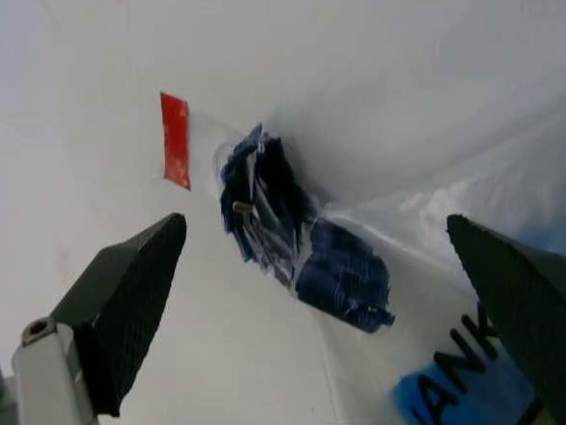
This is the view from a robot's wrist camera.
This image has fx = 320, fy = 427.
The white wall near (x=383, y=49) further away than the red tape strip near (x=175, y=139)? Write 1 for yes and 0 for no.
0

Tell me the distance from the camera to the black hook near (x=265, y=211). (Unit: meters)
0.173

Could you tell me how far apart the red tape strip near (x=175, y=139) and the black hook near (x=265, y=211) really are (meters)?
0.095

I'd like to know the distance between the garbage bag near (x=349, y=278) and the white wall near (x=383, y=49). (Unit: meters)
0.085

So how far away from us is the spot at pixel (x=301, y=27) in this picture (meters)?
0.163

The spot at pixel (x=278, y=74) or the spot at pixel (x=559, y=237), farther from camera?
spot at pixel (x=278, y=74)

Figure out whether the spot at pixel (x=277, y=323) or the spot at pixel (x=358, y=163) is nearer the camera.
spot at pixel (x=358, y=163)

